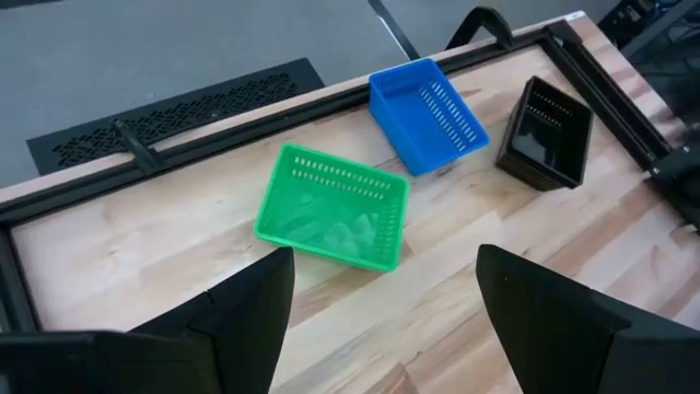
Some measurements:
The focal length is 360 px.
**I'd like to know the width of the black basket at (x=560, y=126). (Unit: mm)**
123 millimeters

**Report the point-to-point distance between the black basket at (x=560, y=126) and the blue basket at (x=433, y=130). (Unit: mm)**
234 millimeters

**which is deeper the black basket at (x=560, y=126) or the green basket at (x=334, y=203)**
the black basket

